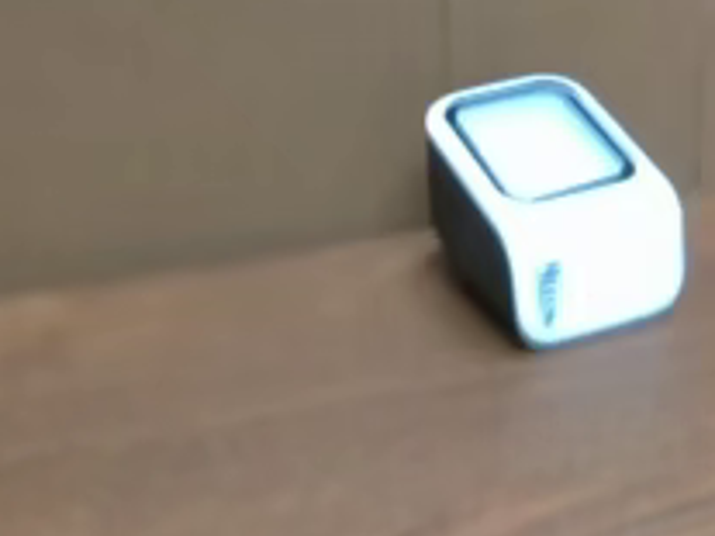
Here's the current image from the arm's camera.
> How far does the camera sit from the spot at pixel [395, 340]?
55 cm
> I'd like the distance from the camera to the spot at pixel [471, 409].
49 cm
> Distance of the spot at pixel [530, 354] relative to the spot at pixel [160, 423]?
17 cm
